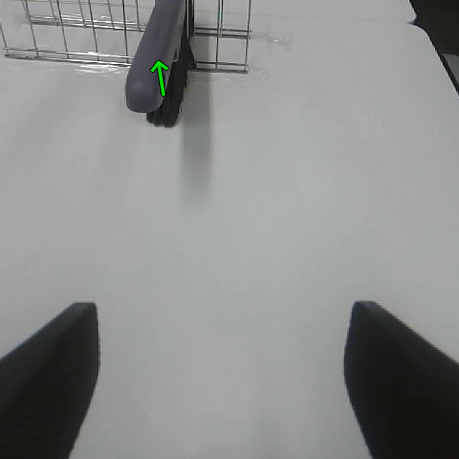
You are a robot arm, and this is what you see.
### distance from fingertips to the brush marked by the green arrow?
29.2 cm

